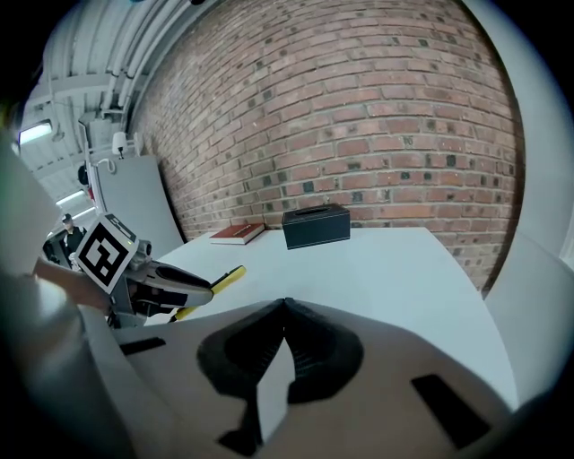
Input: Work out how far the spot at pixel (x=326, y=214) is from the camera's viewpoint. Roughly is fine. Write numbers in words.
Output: thirty-eight centimetres
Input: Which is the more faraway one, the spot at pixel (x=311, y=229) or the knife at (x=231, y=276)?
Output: the spot at pixel (x=311, y=229)
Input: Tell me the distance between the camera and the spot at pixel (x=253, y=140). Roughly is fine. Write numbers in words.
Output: fifty centimetres
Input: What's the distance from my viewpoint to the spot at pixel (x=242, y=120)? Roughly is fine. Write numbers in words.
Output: forty-eight centimetres
